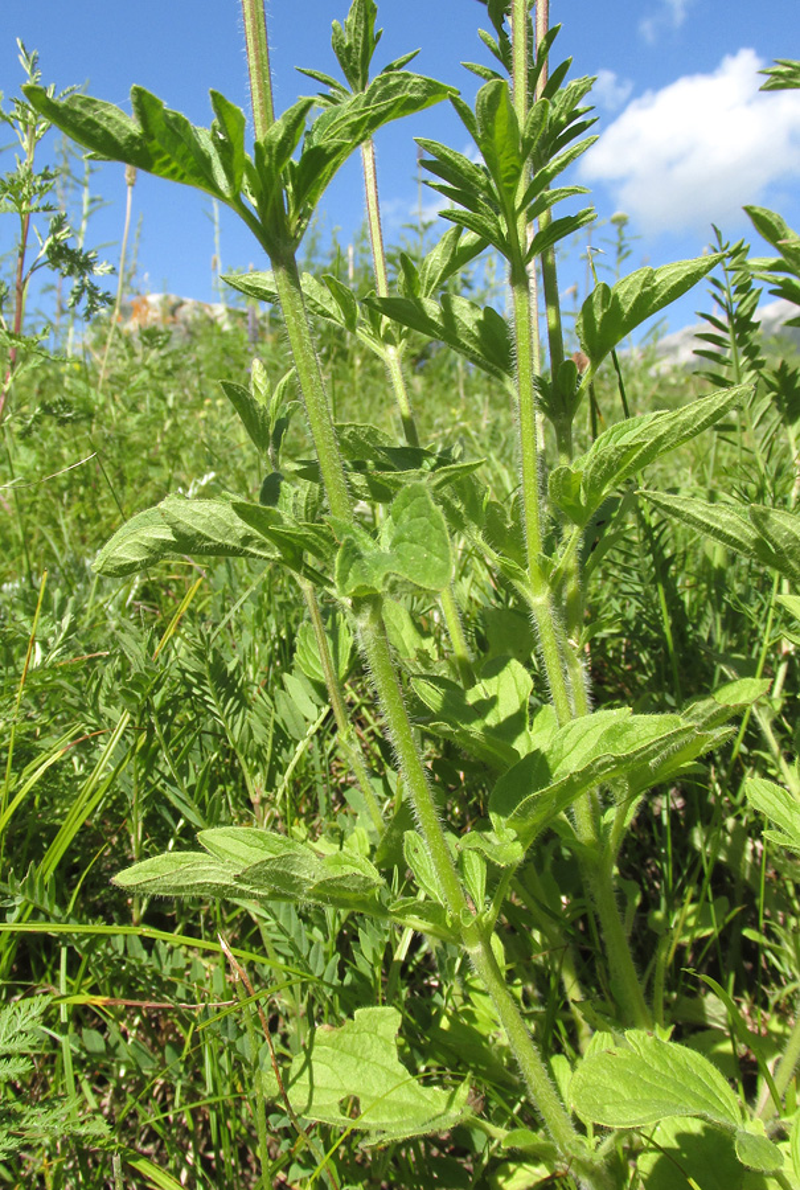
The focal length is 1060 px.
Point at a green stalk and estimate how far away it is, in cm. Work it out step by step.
Location: (401, 390)
Opposite edges: (361, 148), (464, 684)
Size in pixels = sqrt((464 - 361)^2 + (684 - 148)^2) = 546 px
Actual size: about 17.4 cm
Depth = focal length * actual size / size in pixels = 1060 * 17.4 / 546 = 33.8 cm
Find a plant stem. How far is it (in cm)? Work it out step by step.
Location: (407, 753)
Opposite edges: (360, 599), (460, 922)
Size in pixels = sqrt((460 - 360)^2 + (922 - 599)^2) = 338 px
Actual size: about 7.9 cm
Depth = focal length * actual size / size in pixels = 1060 * 7.9 / 338 = 24.8 cm
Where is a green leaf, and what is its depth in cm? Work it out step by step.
Location: (261, 872)
Opposite edges: (115, 877), (382, 882)
Size in pixels = sqrt((382 - 115)^2 + (882 - 877)^2) = 267 px
Actual size: about 6.2 cm
Depth = focal length * actual size / size in pixels = 1060 * 6.2 / 267 = 24.6 cm
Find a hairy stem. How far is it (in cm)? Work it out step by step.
Location: (340, 710)
Opposite edges: (303, 581), (380, 834)
Size in pixels = sqrt((380 - 303)^2 + (834 - 581)^2) = 264 px
Actual size: about 8.1 cm
Depth = focal length * actual size / size in pixels = 1060 * 8.1 / 264 = 32.5 cm
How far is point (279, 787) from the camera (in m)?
0.354
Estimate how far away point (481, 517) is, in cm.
28.7
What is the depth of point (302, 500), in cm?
26.1
